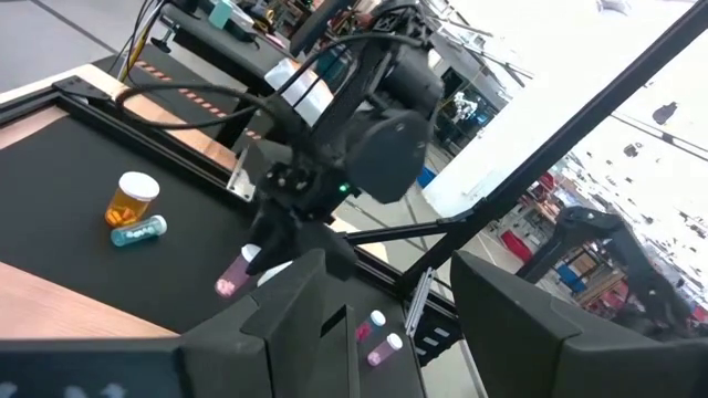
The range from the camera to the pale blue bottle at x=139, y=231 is 46.5 cm.
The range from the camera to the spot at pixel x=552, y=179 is 481.6 cm.
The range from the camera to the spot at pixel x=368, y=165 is 28.8 cm.
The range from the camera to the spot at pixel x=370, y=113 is 32.4 cm.
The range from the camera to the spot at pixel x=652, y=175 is 403.3 cm.
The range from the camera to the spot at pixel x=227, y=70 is 85.7 cm.
